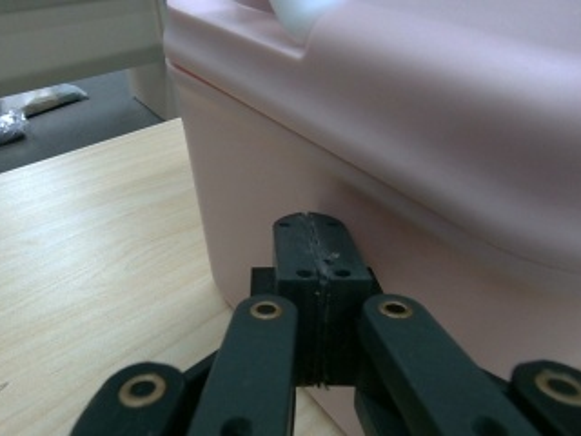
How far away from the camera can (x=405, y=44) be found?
73mm

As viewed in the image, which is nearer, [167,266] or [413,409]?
[413,409]

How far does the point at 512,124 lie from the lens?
6.2 centimetres

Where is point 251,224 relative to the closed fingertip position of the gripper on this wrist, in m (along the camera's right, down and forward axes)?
(-0.021, -0.005, 0.049)

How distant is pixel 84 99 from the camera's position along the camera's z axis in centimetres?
202.8

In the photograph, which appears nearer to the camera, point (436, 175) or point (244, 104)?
point (436, 175)

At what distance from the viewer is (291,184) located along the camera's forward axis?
11.7 centimetres

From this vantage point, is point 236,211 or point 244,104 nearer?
point 244,104

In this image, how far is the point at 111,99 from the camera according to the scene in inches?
80.00

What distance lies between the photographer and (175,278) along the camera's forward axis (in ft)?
0.753

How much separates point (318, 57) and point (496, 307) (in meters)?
0.063

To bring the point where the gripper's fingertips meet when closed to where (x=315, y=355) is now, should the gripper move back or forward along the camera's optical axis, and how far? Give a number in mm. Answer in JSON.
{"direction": "back", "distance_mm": 33}

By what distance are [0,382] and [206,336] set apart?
0.096 metres

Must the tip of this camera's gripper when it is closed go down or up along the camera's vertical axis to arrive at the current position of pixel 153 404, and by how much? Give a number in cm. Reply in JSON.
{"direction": "down", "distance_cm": 1.8}

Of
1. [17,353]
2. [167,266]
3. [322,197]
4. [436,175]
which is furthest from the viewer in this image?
[167,266]

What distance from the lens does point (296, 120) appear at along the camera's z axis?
9.4 centimetres

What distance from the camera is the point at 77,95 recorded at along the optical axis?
201.1cm

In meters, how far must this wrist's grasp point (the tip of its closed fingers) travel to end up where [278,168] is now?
0.025

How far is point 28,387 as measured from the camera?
17.5cm

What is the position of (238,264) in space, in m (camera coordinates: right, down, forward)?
(-0.025, 0.022, 0.186)

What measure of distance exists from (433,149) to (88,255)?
23.1 cm

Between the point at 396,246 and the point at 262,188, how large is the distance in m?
0.061

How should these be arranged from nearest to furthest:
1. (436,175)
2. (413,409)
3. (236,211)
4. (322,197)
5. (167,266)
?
(413,409) < (436,175) < (322,197) < (236,211) < (167,266)

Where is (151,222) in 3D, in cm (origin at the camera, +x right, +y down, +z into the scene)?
(-9.6, 0.3, 26.8)

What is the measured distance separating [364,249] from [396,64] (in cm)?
4.5

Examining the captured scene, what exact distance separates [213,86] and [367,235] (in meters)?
0.076

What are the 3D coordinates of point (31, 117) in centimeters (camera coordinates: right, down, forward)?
(-126.3, -49.2, 186.0)
